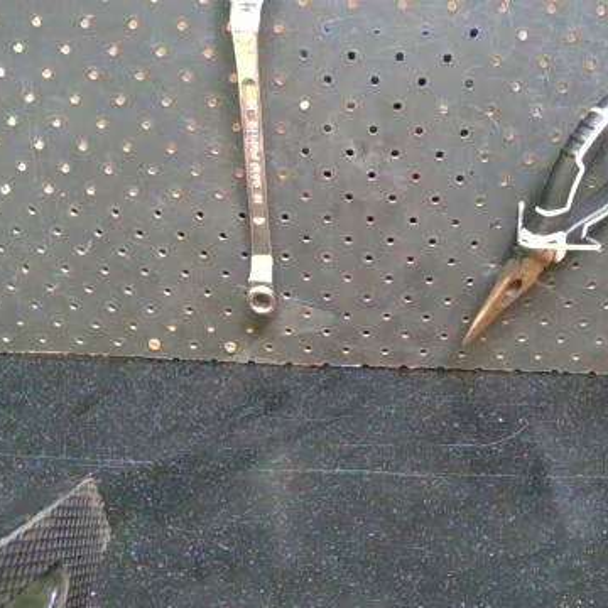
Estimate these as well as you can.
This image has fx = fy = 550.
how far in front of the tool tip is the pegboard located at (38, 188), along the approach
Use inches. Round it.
10 inches.
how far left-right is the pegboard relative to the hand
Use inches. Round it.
8 inches to the left.
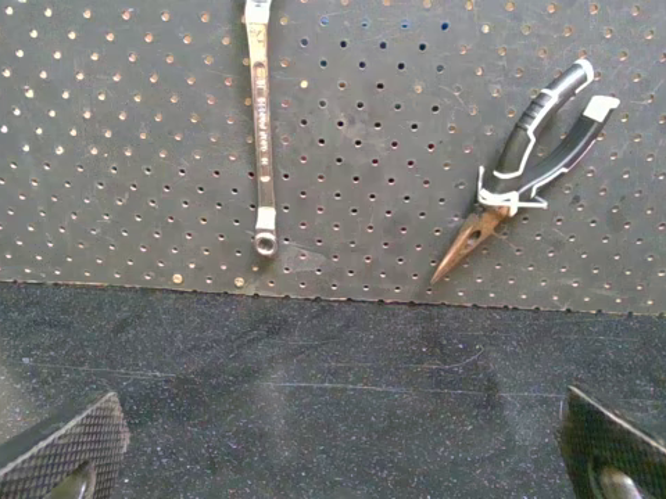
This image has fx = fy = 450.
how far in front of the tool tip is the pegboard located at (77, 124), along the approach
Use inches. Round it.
10 inches.
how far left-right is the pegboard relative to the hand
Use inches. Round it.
8 inches to the left.
